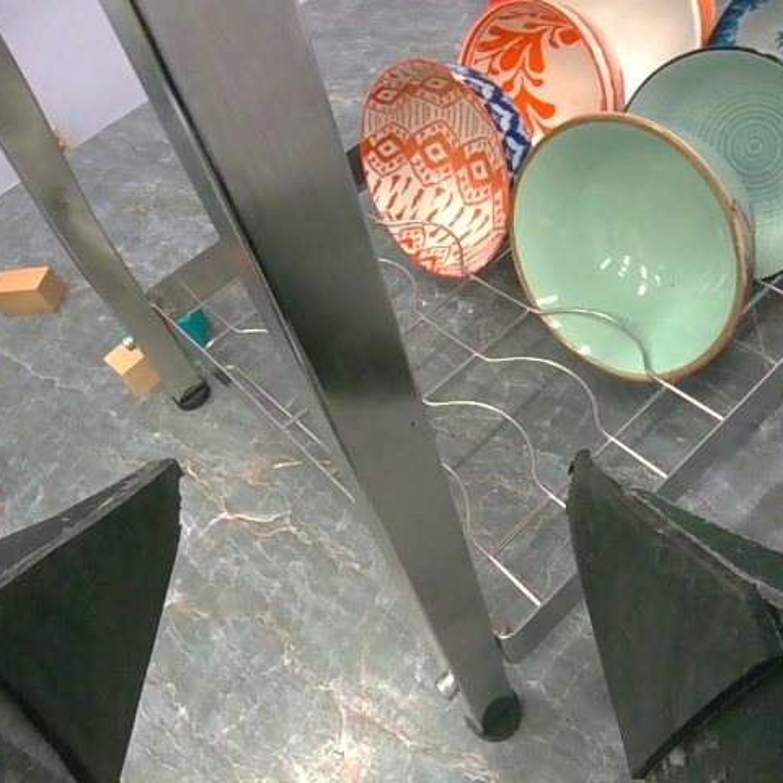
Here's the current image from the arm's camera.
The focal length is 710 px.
The red-patterned bowl near [437, 180] sits, compared with the pale green bowl near [630, 232], to the left in the photo.
The correct sideways move for the gripper to avoid the blue-patterned bowl near [511, 126] is to the left.
